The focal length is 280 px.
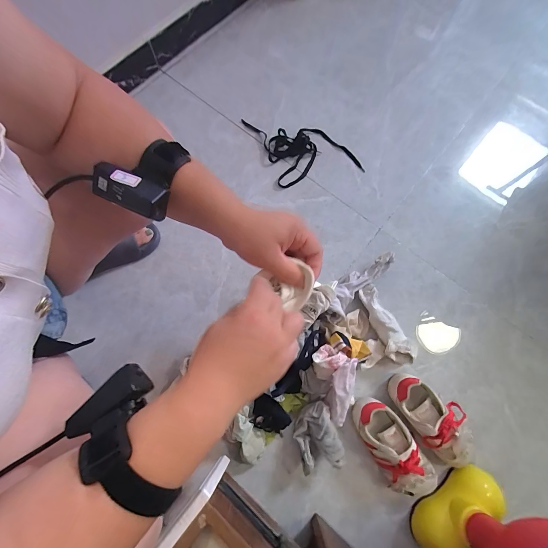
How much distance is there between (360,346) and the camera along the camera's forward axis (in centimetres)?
63.0

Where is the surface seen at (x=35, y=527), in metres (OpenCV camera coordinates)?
(-0.151, 0.161, 0.180)

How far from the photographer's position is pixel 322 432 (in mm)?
559

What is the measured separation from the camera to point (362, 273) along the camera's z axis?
690 mm

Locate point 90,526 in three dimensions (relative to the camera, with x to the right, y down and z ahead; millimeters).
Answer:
(-119, 164, 184)

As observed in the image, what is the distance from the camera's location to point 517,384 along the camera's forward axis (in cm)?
66.3

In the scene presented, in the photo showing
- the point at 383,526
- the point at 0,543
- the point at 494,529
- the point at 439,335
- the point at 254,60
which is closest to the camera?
the point at 0,543

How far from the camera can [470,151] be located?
806 millimetres

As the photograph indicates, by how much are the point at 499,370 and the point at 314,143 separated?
754mm

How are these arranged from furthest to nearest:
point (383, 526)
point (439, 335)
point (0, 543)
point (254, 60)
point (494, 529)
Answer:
point (254, 60)
point (439, 335)
point (383, 526)
point (494, 529)
point (0, 543)

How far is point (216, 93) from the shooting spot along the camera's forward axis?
0.875m

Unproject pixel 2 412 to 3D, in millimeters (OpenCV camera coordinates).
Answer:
(-191, 97, 199)

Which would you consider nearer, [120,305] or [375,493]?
[375,493]

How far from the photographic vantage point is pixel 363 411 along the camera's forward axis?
568mm

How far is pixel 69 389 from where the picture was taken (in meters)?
0.348

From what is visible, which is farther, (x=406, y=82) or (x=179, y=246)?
(x=406, y=82)

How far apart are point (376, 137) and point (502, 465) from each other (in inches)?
33.78

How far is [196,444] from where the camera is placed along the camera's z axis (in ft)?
0.700

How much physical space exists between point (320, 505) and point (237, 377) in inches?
21.19

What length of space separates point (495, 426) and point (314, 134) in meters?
0.865

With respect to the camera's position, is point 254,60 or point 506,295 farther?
point 254,60

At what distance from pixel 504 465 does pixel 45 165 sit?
962 mm

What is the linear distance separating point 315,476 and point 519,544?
332 millimetres
